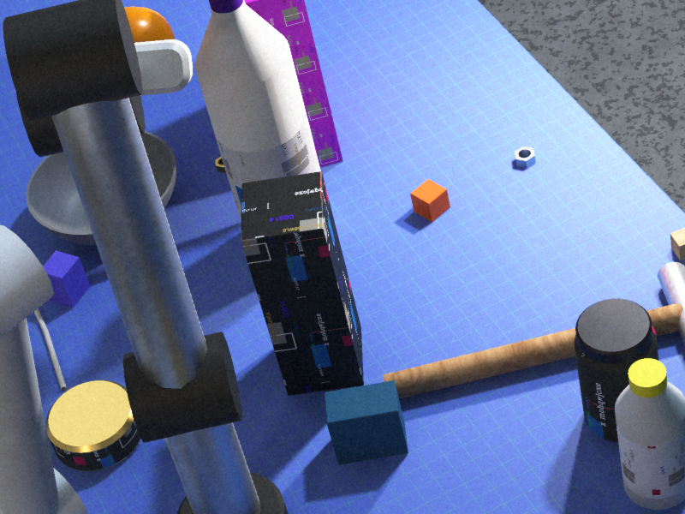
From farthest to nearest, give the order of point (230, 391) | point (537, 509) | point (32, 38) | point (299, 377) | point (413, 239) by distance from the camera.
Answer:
point (413, 239) → point (299, 377) → point (537, 509) → point (230, 391) → point (32, 38)

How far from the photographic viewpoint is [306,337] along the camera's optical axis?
169.7cm

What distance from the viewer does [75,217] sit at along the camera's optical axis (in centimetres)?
197.0

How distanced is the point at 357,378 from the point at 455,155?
312 mm

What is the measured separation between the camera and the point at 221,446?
1.53m

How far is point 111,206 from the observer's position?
1367mm

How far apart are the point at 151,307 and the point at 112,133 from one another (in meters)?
0.15

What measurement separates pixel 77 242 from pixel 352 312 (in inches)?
12.87

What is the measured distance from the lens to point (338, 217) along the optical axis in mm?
1908

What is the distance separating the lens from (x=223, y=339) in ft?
4.94

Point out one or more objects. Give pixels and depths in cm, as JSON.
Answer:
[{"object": "can", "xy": [92, 426], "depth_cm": 172.2}, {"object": "jar", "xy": [610, 357], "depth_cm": 156.7}]

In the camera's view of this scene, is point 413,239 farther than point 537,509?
Yes

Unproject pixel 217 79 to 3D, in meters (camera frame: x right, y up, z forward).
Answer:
(-0.112, 0.159, 1.711)

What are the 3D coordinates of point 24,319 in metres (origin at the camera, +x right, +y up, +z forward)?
(-0.208, -0.041, 1.246)

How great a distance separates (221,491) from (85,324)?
1.188 ft

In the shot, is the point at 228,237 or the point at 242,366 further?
the point at 228,237

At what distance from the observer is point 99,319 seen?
186.6cm

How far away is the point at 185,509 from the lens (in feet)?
5.37
